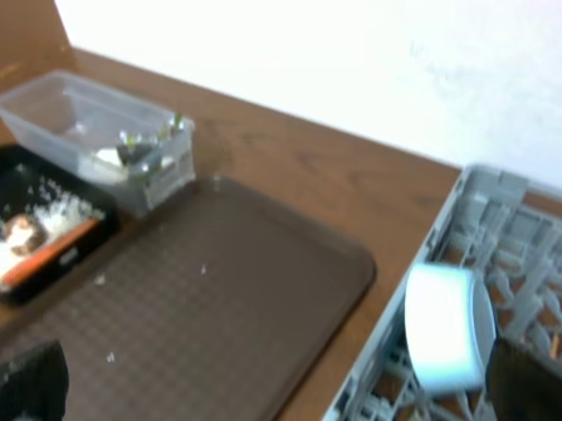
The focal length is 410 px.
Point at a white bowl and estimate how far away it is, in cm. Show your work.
Pixel: (450, 326)
Opposite edges: (444, 265), (456, 391)
Size in pixels = sqrt((456 - 444)^2 + (391 - 265)^2) = 127 px
Actual size ≈ 10.3 cm
Distance = focal length * actual size / size in pixels = 410 * 10.3 / 127 = 33.3 cm
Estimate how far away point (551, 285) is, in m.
0.47
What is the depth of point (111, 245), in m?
0.53
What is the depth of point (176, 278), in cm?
50.0
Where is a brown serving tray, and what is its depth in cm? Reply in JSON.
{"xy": [196, 316], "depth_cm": 46.3}
